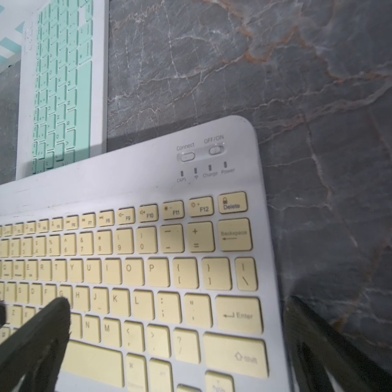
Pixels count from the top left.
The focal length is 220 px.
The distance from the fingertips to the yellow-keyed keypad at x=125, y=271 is 52 millimetres.
